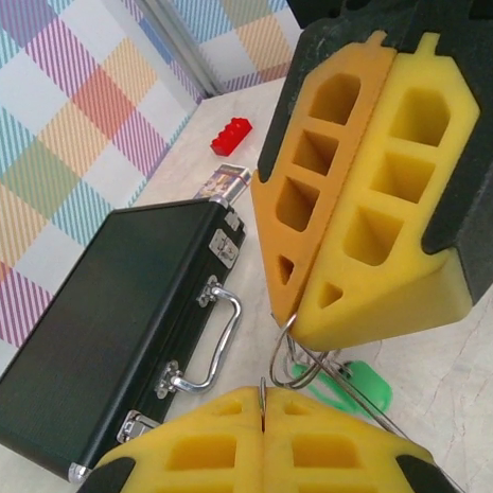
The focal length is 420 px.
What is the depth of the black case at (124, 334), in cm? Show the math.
Physical size ≈ 29.2 cm
Edge pixels: (38, 464), (214, 199)
Size in the image = √((214 − 38)² + (464 − 199)²) = 318 px
Depth = focal length × physical size ÷ size in the image = 420 × 29.2 ÷ 318 = 38.6 cm
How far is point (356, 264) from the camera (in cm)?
8.1
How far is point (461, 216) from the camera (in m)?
0.069
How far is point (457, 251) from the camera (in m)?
0.072
